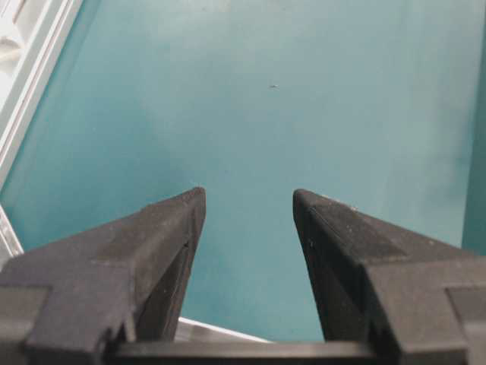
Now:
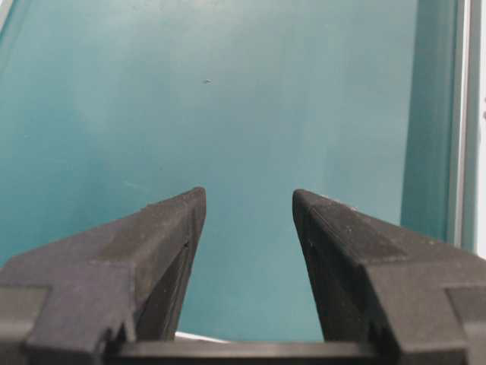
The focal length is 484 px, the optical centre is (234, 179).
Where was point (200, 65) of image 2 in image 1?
[266, 68]
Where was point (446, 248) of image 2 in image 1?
on the gripper
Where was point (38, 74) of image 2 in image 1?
[104, 70]
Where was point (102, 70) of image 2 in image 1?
[168, 69]
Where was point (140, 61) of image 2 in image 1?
[206, 61]
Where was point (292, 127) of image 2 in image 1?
[357, 135]
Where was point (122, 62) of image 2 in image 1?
[188, 62]
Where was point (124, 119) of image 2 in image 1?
[189, 119]
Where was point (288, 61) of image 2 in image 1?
[354, 69]
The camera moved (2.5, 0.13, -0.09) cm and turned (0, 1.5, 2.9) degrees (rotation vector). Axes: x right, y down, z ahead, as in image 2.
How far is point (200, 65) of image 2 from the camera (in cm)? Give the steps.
Same point in image 1: (266, 68)
Lens distortion: small
With the camera's turn undone = (266, 68) rotated by (0, -1.5, -2.9) degrees = (248, 67)
Parallax in x = 248 - 200 = 48 px
Pixels from centre = 248 - 234 = 14 px
Depth = (focal length × move right - pixels from centre × move ahead) / parallax = (484 × 2.5 - 14 × (-0.09)) / 48 = (1210 - (-1.26)) / 48 = 1211.26 / 48 = 25.2 cm
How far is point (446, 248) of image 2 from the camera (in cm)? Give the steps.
Same point in image 1: it moves with the camera, so can't triangulate
Estimated depth ≈ 8.6 cm
